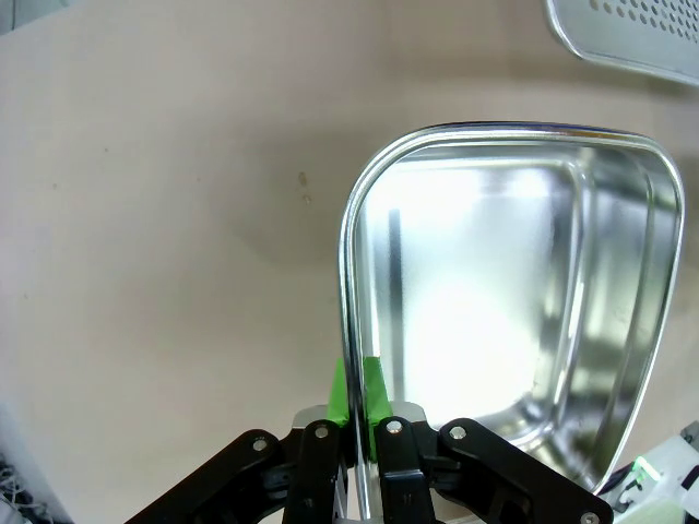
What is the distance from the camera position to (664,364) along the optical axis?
0.40 m

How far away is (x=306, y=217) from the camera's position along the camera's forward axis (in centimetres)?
27.5

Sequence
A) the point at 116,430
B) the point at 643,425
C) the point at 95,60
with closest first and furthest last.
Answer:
1. the point at 95,60
2. the point at 116,430
3. the point at 643,425

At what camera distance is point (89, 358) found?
0.27 metres

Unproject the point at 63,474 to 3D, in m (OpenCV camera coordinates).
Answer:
(-0.290, 0.209, 0.286)

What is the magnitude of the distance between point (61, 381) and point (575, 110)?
1.663 ft

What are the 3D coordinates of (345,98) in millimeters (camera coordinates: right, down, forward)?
(-3, -119, 261)

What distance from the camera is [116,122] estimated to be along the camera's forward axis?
23.5 cm

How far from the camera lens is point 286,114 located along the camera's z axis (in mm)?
256

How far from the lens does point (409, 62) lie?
0.26 meters

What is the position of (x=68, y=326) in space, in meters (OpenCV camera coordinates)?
(-0.227, 0.047, 0.260)

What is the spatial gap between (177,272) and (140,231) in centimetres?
4.0

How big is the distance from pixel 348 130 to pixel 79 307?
0.808 ft

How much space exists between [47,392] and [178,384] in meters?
0.14

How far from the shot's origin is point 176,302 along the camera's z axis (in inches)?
10.72

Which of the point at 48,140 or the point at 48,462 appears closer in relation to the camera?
the point at 48,140

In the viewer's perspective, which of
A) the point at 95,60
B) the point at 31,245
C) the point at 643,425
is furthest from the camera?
the point at 643,425

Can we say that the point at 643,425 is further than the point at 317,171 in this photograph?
Yes

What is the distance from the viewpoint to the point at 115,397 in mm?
280

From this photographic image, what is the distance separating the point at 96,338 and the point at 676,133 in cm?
61.0

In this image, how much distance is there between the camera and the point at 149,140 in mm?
243

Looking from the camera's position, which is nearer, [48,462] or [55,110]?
[55,110]

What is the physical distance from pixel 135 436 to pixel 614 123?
1.720 feet
